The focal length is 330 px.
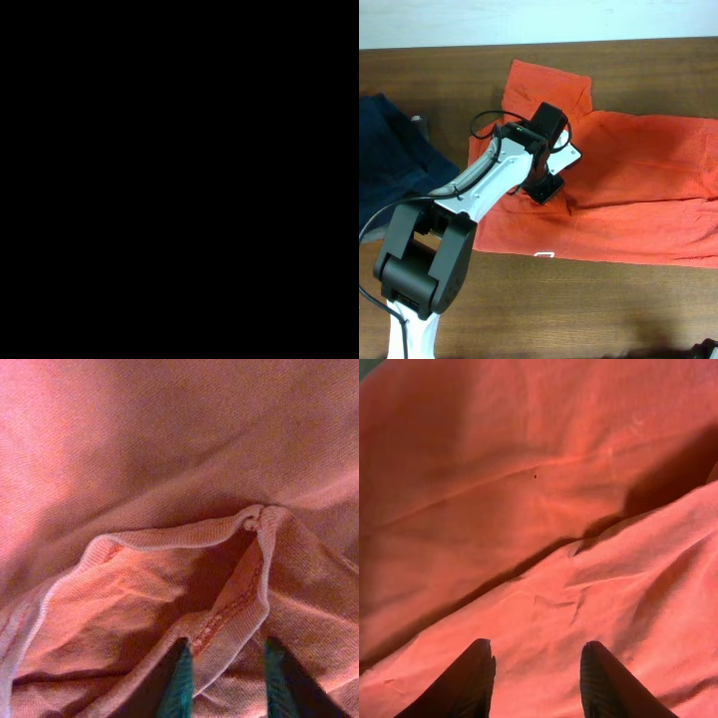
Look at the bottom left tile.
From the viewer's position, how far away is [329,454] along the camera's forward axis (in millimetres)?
98

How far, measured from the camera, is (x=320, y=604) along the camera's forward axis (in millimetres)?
91

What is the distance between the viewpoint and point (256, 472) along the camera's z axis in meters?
0.103

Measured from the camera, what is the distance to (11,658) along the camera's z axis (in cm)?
11.6

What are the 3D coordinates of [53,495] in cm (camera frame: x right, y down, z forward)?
(-4.1, -1.4, 11.4)

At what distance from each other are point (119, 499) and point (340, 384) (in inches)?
3.13

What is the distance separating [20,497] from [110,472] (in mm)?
32

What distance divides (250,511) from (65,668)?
86mm

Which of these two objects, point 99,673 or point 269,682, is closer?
point 269,682

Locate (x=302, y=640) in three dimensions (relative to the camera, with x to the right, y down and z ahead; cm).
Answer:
(3.8, 3.1, 9.4)

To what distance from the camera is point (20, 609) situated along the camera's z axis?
11.4 cm

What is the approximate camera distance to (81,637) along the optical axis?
120 mm

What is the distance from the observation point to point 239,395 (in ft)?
0.323

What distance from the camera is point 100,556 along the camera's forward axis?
0.108 metres

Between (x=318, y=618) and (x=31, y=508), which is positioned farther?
(x=31, y=508)

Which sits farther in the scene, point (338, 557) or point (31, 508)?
point (31, 508)

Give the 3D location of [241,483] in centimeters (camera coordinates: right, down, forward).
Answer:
(2.1, -1.8, 10.4)

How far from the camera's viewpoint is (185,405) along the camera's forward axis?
0.101 metres

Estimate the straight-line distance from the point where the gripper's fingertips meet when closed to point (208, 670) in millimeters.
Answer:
9

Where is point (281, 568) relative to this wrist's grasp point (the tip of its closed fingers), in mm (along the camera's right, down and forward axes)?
(17, -25, 2)

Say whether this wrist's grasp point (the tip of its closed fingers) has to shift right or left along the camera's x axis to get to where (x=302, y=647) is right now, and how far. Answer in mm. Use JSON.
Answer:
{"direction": "right", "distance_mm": 23}

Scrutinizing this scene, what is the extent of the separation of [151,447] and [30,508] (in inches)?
1.81

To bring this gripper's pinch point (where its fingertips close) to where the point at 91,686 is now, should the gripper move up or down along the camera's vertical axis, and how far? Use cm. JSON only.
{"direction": "down", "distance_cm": 1.9}

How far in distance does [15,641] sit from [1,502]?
46mm
